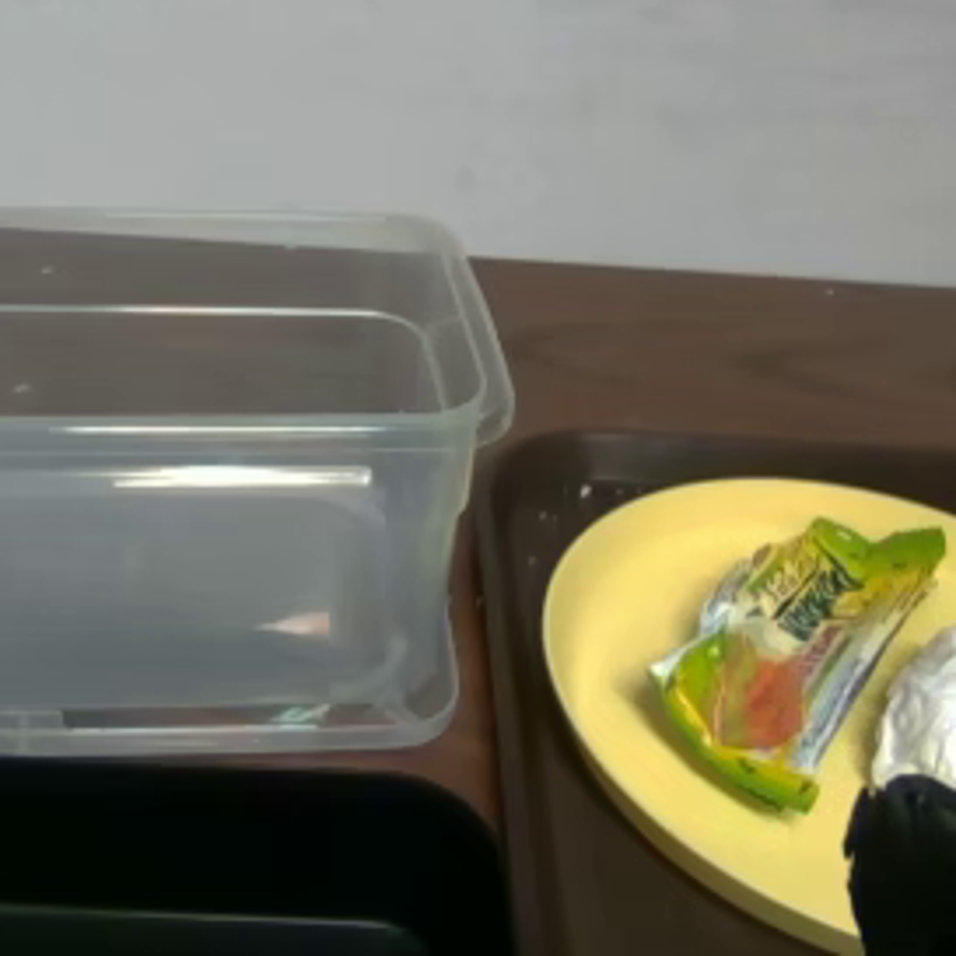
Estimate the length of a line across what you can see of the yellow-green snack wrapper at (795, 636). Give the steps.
True size ≈ 5.1 cm
Endpoints: (716, 594), (867, 675)
Apparent size = sqrt((867 - 716)^2 + (675 - 594)^2) = 171 px
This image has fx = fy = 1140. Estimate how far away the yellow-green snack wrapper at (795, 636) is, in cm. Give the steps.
Depth = focal length * true size / apparent size = 1140 * 5.1 / 171 = 34.0 cm
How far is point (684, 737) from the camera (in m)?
0.305
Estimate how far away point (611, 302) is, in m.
0.560
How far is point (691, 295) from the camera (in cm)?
57.3
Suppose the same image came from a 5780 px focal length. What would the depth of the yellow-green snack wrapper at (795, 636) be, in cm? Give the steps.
Depth = focal length * true size / apparent size = 5780 * 5.1 / 171 = 172.4 cm
